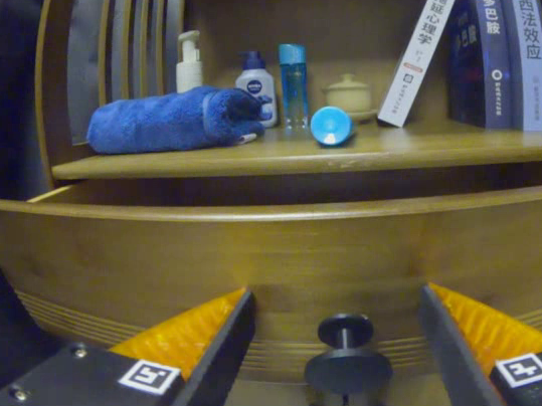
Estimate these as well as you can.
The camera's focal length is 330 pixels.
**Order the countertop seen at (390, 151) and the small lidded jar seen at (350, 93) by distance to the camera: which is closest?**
countertop

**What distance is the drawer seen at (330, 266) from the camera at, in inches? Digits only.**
5.7

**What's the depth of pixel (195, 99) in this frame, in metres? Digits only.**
0.285

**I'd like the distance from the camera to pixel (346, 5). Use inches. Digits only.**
18.0

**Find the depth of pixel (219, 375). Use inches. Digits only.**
3.9

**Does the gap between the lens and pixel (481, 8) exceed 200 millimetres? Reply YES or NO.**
YES

